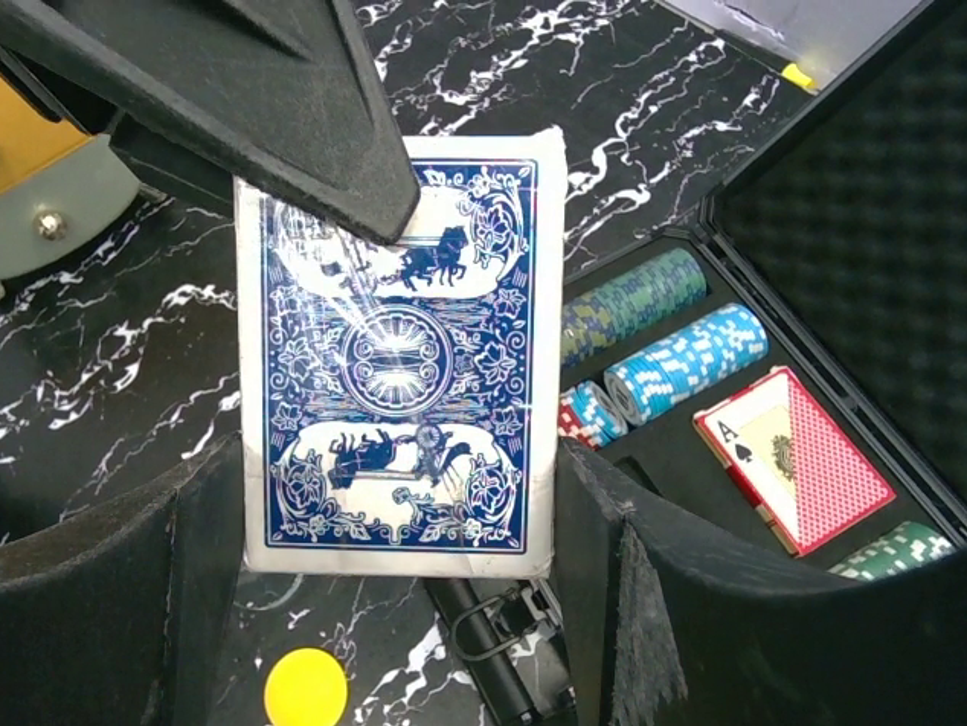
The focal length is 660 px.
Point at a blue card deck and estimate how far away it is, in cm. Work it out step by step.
Location: (398, 336)
Edge pixels: (241, 353), (557, 353)
Size in pixels = 557 − 241 = 316 px
Real size ≈ 6.4 cm
Distance = focal length × real size ÷ size in pixels = 660 × 6.4 ÷ 316 = 13.4 cm
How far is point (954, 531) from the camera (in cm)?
34.9
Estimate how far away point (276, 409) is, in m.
0.134
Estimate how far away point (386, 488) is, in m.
0.134
